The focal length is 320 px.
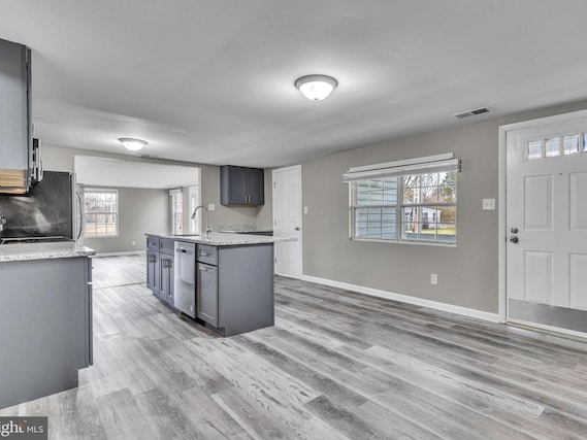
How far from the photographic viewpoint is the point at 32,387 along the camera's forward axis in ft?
6.59

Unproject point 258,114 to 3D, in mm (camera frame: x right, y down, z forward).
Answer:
(-355, -1078, 3318)

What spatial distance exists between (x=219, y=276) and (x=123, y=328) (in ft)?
3.99

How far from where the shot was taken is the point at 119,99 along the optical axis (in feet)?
9.62

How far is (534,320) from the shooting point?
3.07 metres

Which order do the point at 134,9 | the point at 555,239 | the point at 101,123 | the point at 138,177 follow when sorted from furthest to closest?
the point at 138,177, the point at 101,123, the point at 555,239, the point at 134,9

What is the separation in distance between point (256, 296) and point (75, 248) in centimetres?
158

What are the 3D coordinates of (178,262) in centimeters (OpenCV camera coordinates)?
(-129, 48, 370)

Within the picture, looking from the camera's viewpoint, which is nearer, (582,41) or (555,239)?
(582,41)

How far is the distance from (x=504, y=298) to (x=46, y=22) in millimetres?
4247

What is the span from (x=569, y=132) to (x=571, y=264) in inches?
47.7

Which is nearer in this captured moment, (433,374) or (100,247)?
(433,374)

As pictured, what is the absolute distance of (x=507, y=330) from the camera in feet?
10.1

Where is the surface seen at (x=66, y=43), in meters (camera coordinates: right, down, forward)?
(-1.37, -1.07, 2.01)

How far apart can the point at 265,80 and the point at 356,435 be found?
2401 millimetres

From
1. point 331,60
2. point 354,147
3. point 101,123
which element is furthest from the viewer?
point 354,147

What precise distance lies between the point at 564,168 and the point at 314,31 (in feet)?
8.79

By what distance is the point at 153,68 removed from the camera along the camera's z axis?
2340 millimetres

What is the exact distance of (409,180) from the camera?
4179mm

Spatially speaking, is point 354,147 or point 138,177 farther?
point 138,177

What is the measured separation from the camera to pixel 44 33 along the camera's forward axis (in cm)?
190

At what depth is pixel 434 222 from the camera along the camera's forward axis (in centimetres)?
392

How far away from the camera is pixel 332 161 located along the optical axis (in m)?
5.22
